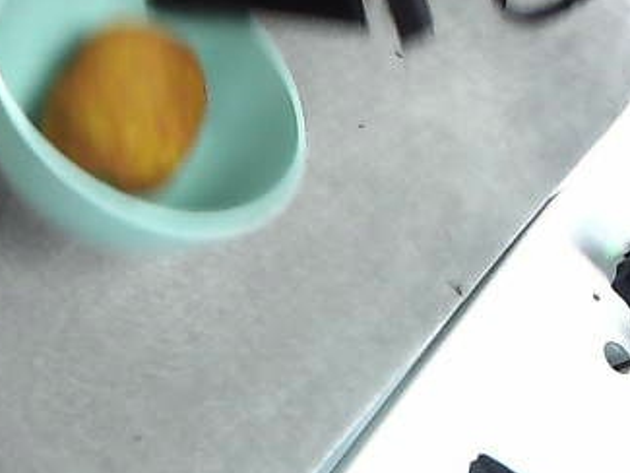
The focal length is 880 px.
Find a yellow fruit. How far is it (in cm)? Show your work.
Location: (125, 105)
Edge pixels: (71, 63), (192, 144)
Size in the image = sqrt((192 - 71)^2 + (144 - 63)^2) = 146 px
Real size: about 5.8 cm
Distance from the camera = focal length * real size / size in the image = 880 * 5.8 / 146 = 35.0 cm
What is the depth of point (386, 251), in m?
0.465
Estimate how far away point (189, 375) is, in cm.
38.1
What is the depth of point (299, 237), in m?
0.443
